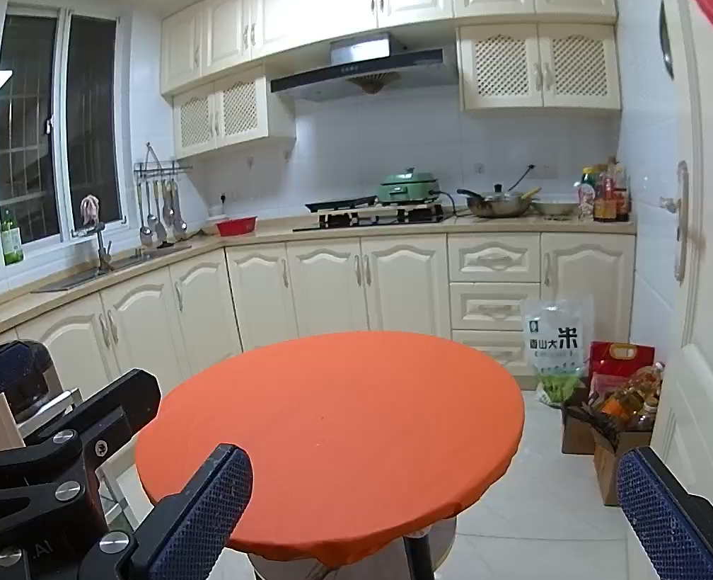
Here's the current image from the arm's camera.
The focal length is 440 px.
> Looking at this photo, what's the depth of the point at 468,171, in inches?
roughly 79.8 inches
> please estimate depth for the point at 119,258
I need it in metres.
roughly 1.933 metres
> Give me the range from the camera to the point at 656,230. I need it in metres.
roughly 1.119 metres
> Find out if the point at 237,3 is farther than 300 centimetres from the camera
nope
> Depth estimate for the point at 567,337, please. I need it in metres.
roughly 1.484 metres
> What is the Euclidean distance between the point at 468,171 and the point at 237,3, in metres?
roughly 1.509 metres
